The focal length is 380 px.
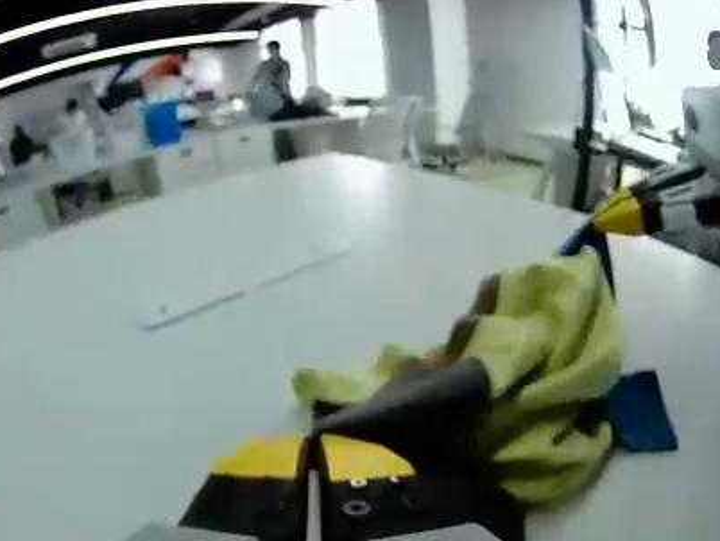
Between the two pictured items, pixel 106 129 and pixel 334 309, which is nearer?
pixel 334 309

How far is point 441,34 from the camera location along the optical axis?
3818 mm

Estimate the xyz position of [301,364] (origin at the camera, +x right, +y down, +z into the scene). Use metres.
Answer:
(-0.051, 0.083, 0.328)

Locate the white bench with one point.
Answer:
(79, 393)

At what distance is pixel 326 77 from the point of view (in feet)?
17.90

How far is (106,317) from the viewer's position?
1.277 ft

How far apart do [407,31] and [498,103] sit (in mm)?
1442

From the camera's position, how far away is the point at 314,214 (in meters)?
0.69

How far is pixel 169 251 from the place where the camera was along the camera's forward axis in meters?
0.56

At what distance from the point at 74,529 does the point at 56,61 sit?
268.15 inches

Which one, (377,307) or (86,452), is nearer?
(86,452)

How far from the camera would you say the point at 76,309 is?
1.327ft

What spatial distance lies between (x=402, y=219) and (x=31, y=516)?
64.0 cm

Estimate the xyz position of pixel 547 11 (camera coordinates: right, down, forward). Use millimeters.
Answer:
(2372, -3053, 3378)

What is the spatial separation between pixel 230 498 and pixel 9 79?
6.92 meters

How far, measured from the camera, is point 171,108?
2048 millimetres

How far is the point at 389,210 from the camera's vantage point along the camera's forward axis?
695mm

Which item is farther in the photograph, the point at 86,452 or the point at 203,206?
the point at 203,206
